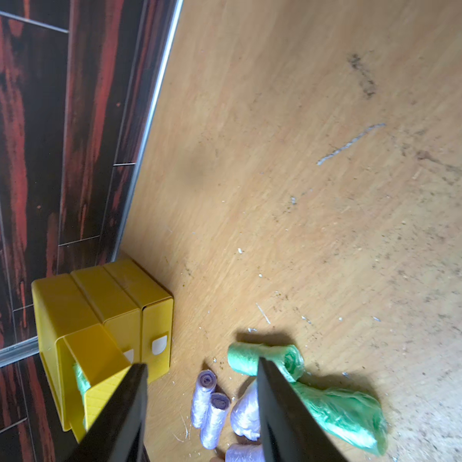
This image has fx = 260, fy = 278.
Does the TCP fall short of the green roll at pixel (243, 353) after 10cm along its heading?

Yes.

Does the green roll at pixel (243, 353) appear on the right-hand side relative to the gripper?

Yes.

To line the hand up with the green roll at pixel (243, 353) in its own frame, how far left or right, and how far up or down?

6.5cm to the right and 22.1cm down.

